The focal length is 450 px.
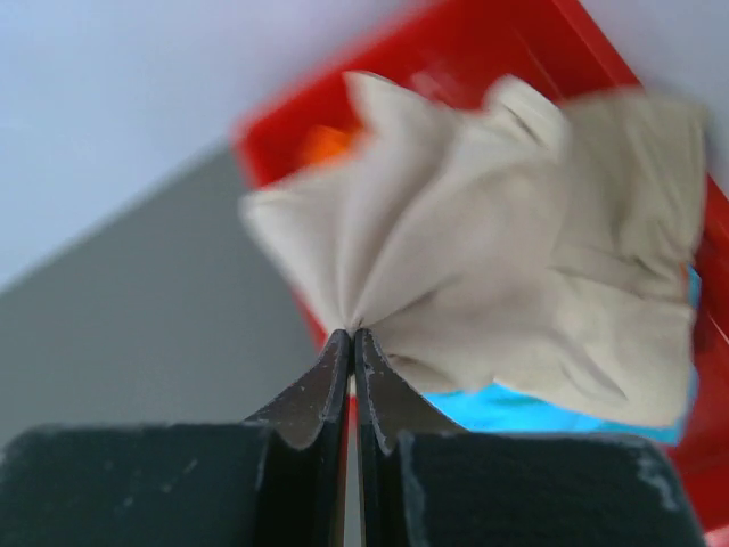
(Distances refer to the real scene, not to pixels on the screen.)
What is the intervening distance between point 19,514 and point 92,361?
57.9cm

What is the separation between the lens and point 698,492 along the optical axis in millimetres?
305

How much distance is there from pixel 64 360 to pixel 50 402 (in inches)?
2.06

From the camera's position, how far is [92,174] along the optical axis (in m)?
0.464

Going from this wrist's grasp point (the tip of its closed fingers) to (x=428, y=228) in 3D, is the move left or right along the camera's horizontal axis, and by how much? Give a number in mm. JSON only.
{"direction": "right", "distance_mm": 29}

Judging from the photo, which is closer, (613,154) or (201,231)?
(613,154)

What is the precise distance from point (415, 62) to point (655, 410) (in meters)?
0.346

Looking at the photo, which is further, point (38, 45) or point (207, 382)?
point (207, 382)

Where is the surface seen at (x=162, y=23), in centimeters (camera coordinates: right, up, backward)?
(-15.9, 20.0, -34.7)

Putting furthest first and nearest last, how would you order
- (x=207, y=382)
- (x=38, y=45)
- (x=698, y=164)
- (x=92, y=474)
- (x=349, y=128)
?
(x=207, y=382), (x=349, y=128), (x=38, y=45), (x=698, y=164), (x=92, y=474)

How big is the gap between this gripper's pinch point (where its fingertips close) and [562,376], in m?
0.203

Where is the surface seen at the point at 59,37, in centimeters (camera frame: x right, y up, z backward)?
(-22.4, 17.7, -32.4)

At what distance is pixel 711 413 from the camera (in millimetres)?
335

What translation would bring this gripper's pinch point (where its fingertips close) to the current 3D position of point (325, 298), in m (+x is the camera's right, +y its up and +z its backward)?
(-0.010, 0.013, -0.005)

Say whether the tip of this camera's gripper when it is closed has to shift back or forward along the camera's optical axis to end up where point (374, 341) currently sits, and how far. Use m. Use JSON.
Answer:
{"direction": "back", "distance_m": 0.020}

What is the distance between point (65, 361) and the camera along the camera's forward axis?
1.744 feet

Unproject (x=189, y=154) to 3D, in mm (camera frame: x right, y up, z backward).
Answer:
(-197, 138, -500)

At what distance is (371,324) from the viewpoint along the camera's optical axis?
152 mm

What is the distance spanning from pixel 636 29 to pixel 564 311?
19.6cm

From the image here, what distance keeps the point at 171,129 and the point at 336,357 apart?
16.74 inches

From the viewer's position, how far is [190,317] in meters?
0.489

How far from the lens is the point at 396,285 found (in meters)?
0.160

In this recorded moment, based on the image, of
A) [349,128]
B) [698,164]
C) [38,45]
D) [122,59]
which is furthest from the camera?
[349,128]

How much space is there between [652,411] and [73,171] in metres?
0.547

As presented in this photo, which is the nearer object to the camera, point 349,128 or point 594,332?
point 594,332

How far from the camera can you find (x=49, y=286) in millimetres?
556

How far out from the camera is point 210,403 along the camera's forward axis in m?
0.466
